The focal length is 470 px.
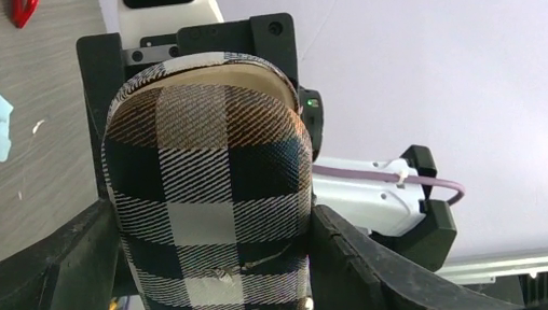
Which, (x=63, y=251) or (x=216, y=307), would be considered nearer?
(x=63, y=251)

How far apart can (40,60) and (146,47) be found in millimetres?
354

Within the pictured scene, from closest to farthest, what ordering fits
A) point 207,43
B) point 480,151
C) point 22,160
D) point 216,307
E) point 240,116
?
1. point 240,116
2. point 216,307
3. point 207,43
4. point 22,160
5. point 480,151

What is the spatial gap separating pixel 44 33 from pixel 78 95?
0.095 m

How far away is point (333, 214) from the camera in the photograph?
0.128 m

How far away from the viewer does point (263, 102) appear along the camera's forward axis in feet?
0.371

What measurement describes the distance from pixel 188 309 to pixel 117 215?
0.036m

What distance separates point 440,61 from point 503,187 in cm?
25.3

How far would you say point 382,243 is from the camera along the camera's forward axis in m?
0.473

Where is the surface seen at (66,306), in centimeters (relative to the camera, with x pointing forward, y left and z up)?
(8.5, 4.0, -2.9)

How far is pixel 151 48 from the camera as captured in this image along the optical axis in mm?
244

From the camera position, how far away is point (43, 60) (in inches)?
20.96

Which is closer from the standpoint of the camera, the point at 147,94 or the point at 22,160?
the point at 147,94

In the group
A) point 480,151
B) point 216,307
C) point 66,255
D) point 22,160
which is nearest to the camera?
point 66,255

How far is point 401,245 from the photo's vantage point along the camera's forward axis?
1.506ft

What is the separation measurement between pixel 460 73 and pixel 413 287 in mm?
776

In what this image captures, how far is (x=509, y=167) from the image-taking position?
2.763 feet

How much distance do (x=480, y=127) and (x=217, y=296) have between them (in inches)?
30.59

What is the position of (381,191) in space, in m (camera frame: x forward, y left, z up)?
(0.428, -0.093, -0.032)

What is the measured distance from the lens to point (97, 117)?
0.215m

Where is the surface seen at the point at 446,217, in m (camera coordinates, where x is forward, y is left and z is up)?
(0.435, -0.151, -0.056)

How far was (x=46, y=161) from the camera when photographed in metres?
0.507

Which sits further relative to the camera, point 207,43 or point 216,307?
point 207,43
